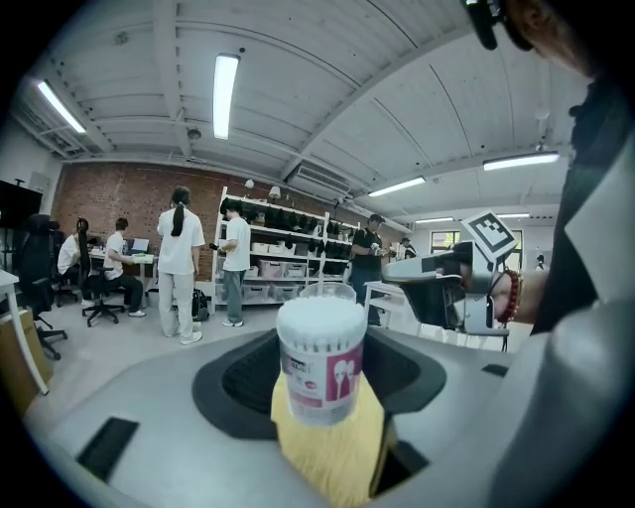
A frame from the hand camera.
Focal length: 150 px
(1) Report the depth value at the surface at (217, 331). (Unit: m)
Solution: 1.538 meters
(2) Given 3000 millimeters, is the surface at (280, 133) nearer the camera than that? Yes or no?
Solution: yes
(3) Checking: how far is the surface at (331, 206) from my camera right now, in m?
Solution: 3.911 meters
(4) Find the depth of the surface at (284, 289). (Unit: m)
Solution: 2.579 meters
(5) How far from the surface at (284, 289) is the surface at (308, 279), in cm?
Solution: 50.9 centimeters
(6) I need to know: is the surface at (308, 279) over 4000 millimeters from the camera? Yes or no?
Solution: no
